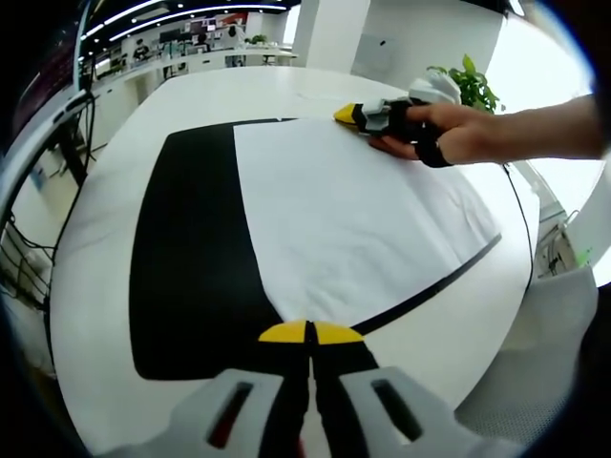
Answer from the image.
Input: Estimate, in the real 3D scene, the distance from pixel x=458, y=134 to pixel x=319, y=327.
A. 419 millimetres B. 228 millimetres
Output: B
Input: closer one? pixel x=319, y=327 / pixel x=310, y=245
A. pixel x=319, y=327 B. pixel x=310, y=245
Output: A
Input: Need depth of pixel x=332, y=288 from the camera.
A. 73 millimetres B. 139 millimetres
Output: B
